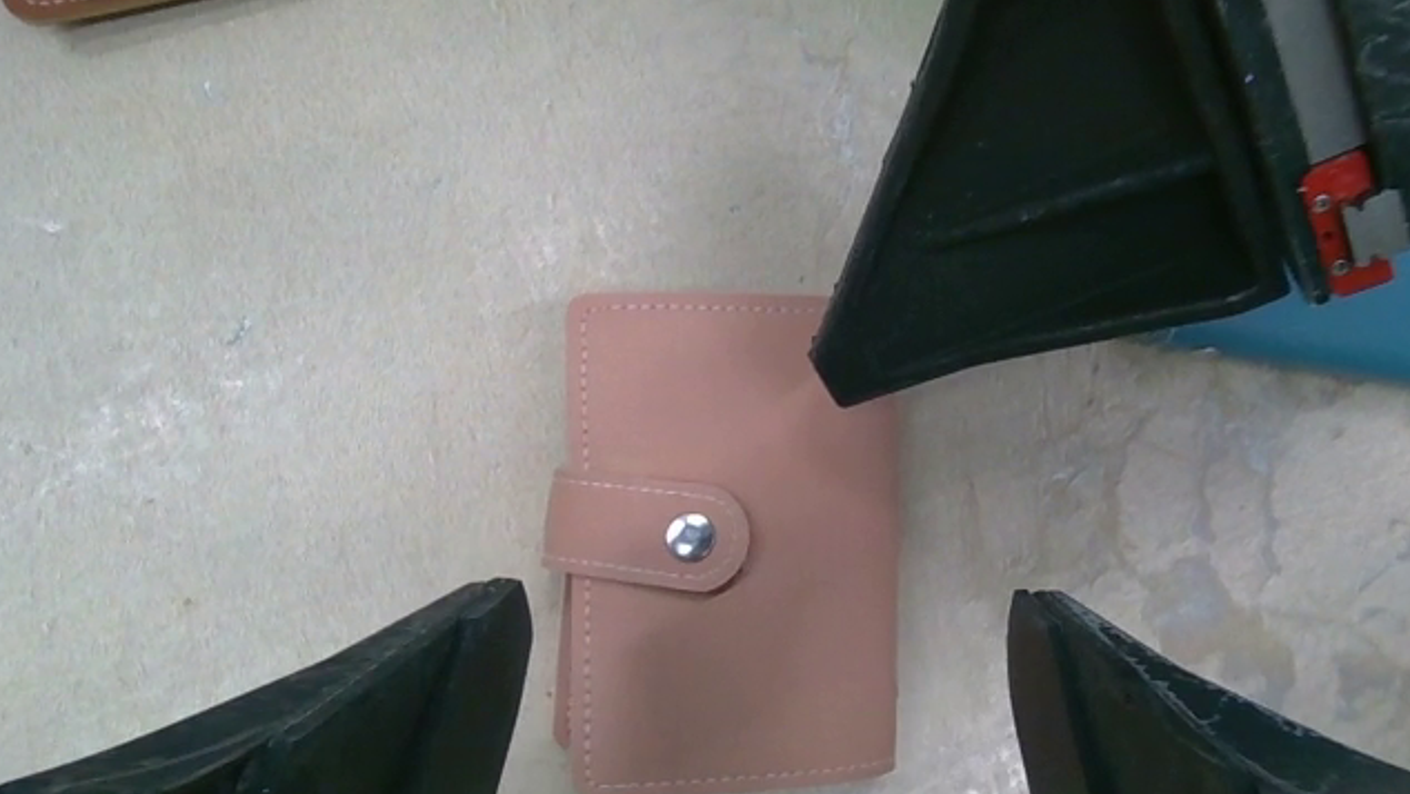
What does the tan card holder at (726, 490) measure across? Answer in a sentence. The tan card holder at (726, 490) has a width of 2.9 inches.
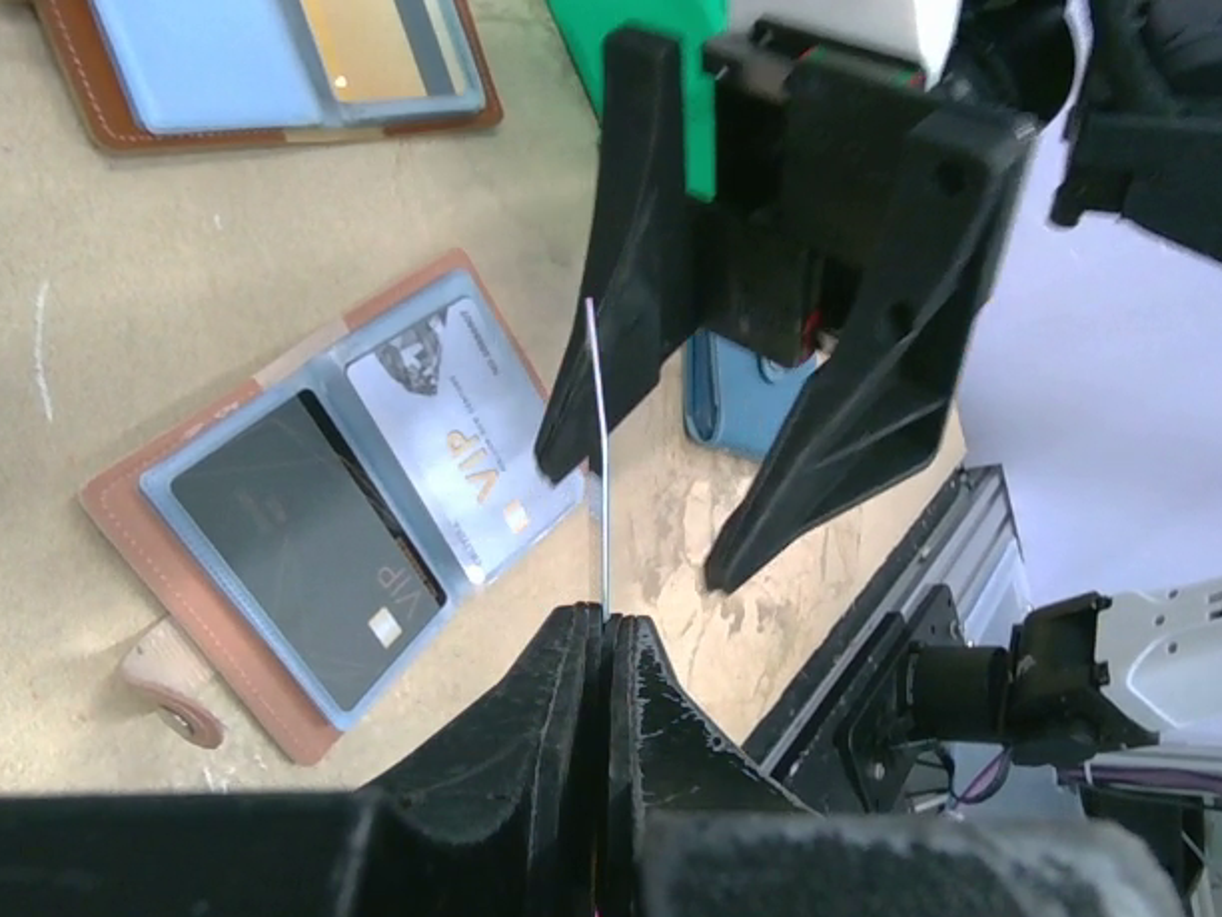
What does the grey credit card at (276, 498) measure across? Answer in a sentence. The grey credit card at (276, 498) has a width of 1.9 inches.
